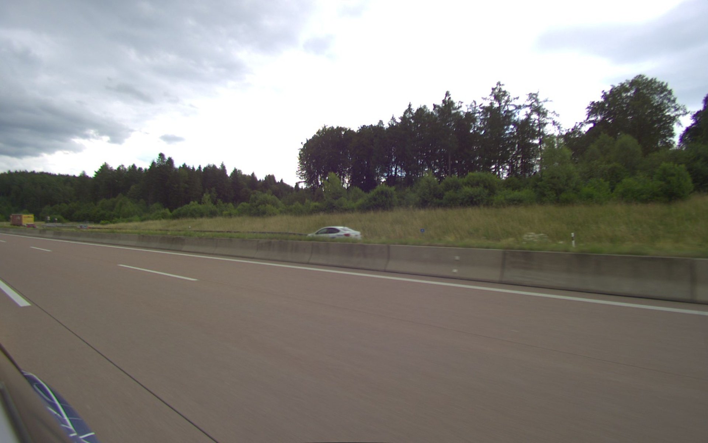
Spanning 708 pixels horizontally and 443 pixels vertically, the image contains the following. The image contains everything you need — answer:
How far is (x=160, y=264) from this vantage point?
14.5 meters

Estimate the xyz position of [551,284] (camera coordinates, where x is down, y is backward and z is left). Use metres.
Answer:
(1.41, -8.27, -4.56)

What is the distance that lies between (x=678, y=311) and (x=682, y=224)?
84.1 ft

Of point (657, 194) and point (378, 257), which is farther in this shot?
point (657, 194)

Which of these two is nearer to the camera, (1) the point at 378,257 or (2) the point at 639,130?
(1) the point at 378,257

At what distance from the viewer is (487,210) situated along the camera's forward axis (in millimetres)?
36683

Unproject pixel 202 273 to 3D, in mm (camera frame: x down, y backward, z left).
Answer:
(1630, -11652, 4629)

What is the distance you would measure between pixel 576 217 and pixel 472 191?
1271 centimetres

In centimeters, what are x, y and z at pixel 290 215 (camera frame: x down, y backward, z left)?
(-82, -6404, 1018)

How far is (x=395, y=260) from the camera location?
11.2m

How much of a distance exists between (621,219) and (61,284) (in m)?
33.4

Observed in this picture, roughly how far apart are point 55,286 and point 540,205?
126ft

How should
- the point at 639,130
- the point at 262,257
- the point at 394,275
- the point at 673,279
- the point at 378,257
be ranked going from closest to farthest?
the point at 673,279 → the point at 394,275 → the point at 378,257 → the point at 262,257 → the point at 639,130

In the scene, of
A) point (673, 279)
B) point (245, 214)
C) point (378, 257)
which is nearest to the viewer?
point (673, 279)

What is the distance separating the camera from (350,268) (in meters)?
12.2

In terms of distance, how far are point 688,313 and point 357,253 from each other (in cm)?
823

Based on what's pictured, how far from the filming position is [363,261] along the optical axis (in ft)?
39.5

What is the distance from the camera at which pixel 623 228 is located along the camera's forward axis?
86.8ft

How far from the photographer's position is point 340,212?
169ft

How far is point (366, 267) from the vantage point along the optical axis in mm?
11851

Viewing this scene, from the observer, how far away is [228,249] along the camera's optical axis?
694 inches

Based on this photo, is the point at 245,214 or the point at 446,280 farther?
the point at 245,214

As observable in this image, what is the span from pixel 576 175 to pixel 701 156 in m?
19.2
